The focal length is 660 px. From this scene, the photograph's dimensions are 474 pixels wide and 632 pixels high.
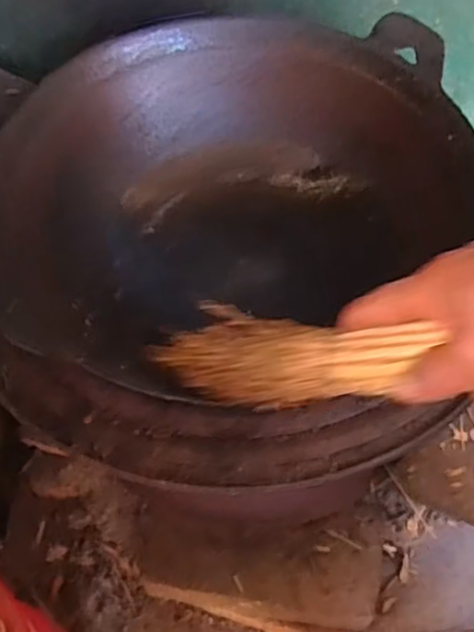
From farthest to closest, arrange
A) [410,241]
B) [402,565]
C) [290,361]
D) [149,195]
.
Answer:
[402,565]
[149,195]
[410,241]
[290,361]

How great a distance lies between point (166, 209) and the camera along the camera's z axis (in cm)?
64.5

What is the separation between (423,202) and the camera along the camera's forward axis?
0.574m

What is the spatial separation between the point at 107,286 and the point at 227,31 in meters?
0.261

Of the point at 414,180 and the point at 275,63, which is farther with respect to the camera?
the point at 275,63

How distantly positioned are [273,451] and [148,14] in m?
0.469

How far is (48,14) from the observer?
71.3 centimetres

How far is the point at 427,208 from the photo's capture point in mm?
569

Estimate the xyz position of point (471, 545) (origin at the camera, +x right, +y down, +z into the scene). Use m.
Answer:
(0.270, 0.264, 0.714)

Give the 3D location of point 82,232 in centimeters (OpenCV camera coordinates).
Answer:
(-13.0, -6.8, 60.2)

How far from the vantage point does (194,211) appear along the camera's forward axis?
0.652m

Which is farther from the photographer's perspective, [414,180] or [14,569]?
[14,569]

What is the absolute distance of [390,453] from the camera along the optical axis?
1.456 feet

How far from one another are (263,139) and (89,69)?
165mm

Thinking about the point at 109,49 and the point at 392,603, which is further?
the point at 392,603

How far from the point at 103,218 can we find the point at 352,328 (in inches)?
13.39

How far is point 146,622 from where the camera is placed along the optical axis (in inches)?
27.66

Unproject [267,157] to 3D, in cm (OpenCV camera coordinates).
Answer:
(3.3, -15.1, 66.9)

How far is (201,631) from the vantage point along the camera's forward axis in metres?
0.694

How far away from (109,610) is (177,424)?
359 mm

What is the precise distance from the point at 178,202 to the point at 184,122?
0.251 ft

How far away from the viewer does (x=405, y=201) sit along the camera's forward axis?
594mm

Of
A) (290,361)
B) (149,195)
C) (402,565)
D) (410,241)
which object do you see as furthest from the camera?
(402,565)
